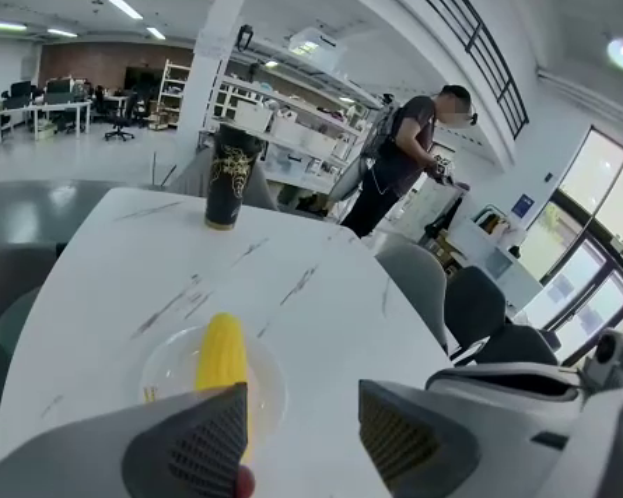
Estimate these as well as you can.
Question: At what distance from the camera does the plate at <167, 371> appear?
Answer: 16.7 cm

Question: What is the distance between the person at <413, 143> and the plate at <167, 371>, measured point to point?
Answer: 136.9 cm

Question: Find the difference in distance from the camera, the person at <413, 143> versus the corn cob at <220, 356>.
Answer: 91.1 cm

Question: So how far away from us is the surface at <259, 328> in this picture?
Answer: 27.0 cm

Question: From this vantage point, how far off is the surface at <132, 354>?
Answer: 16.5 cm

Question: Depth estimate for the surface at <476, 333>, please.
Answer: 97.8 cm

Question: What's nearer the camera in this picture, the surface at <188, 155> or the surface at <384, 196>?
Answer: the surface at <384, 196>

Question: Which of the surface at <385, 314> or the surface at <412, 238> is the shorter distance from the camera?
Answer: the surface at <385, 314>

